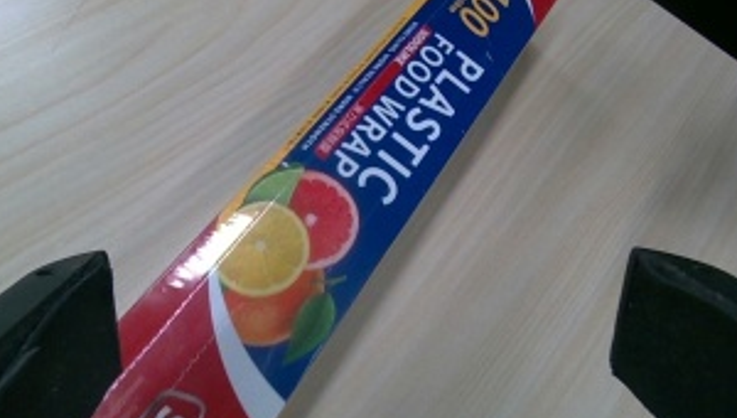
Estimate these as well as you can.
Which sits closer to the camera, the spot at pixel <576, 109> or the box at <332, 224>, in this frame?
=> The box at <332, 224>
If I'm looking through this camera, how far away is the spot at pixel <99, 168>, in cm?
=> Approx. 21.2cm
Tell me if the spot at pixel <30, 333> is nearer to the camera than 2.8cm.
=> No
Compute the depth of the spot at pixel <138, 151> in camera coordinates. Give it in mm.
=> Approx. 221mm
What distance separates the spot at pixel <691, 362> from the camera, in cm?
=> Approx. 8.1cm
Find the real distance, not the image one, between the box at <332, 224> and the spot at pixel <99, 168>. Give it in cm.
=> Approx. 11.1cm
